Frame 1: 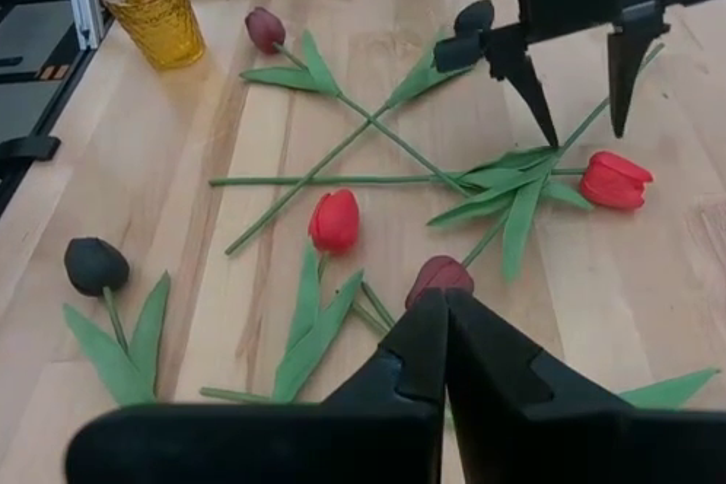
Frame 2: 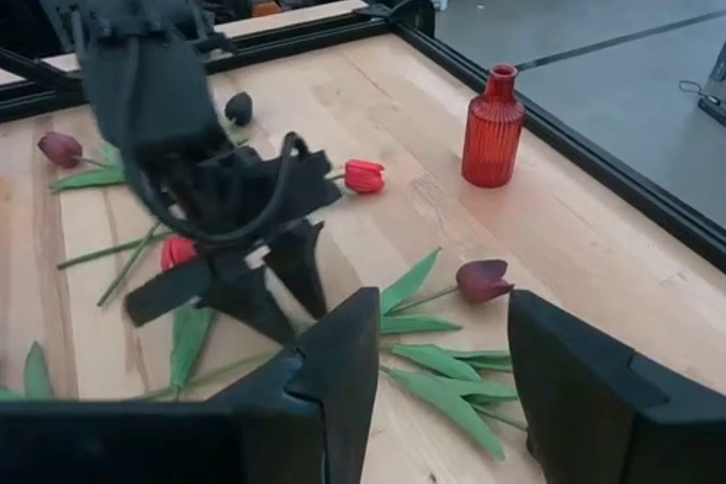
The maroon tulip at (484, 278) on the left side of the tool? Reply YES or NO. NO
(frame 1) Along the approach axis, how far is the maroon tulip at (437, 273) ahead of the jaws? 162 mm.
